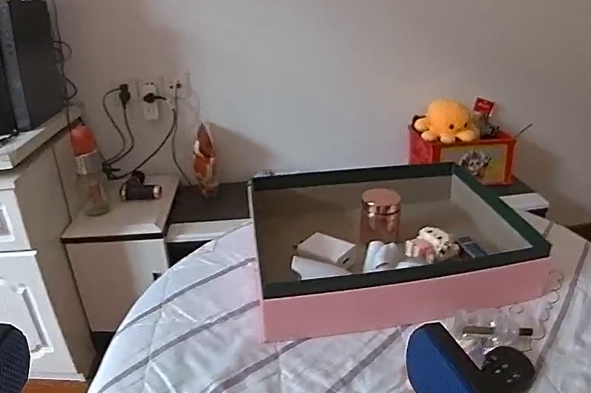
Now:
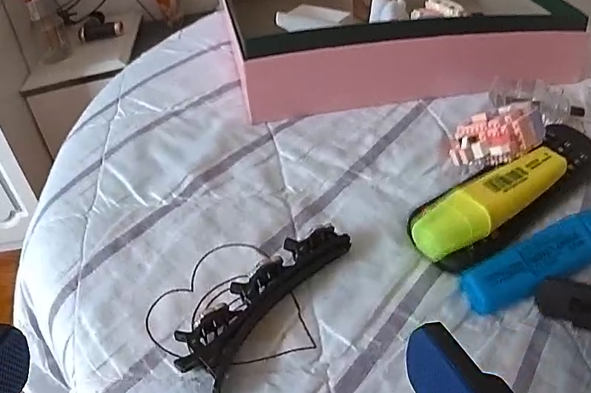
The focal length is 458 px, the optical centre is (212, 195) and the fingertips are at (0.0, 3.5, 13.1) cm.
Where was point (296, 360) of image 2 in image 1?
out of view
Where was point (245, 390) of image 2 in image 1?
out of view
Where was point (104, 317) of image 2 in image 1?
out of view
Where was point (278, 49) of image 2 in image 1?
[289, 293]
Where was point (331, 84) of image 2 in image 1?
[328, 316]
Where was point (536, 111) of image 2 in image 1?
[484, 342]
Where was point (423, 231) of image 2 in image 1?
out of view
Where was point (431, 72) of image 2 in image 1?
[410, 305]
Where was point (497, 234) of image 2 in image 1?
out of view
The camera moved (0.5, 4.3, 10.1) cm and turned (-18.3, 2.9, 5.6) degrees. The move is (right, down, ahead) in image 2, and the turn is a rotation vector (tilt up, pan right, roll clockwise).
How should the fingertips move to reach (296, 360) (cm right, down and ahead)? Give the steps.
Same point in image 1: out of view, so can't triangulate
Estimated depth ≈ 16.3 cm
Right of the camera ≈ 3.2 cm
Down from the camera ≈ 6.2 cm
From the fingertips = (right, down, depth) - fingertips = (3.2, 6.2, 16.3) - (0.0, 3.5, 13.1) = (3.2, 2.7, 3.2) cm
Would closing now pinch that exact spot? no
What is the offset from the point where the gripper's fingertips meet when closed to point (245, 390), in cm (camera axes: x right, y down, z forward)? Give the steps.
Same point in image 1: out of view, so can't triangulate
Estimated depth ≈ 15.7 cm
Right of the camera ≈ 1.2 cm
Down from the camera ≈ 7.2 cm
From the fingertips = (right, down, depth) - fingertips = (1.2, 7.2, 15.7) - (0.0, 3.5, 13.1) = (1.2, 3.7, 2.6) cm
Would closing now pinch that exact spot? no
